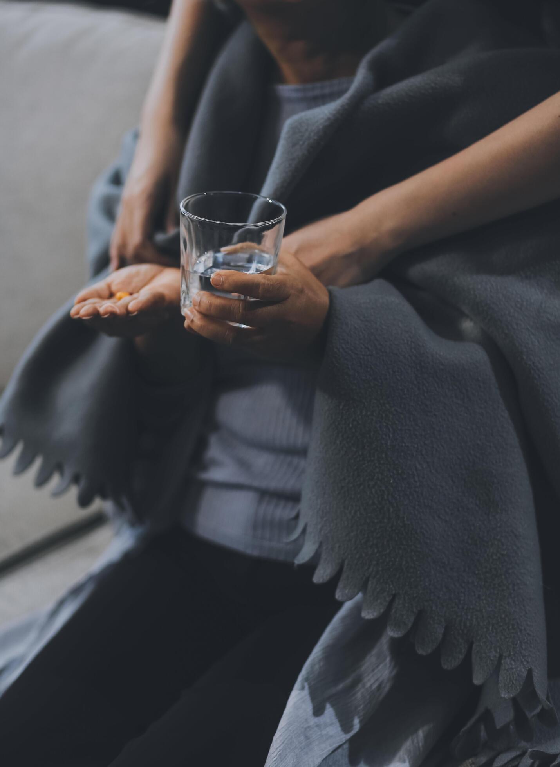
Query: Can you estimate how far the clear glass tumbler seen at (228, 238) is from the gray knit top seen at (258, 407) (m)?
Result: 0.250 metres
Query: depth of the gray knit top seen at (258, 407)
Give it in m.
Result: 1.028 metres
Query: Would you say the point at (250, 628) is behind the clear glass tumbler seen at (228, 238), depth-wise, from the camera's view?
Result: yes
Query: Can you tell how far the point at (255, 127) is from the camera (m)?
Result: 1.026 metres
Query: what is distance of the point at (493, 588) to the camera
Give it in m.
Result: 0.855 metres
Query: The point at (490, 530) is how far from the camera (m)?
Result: 0.857 metres
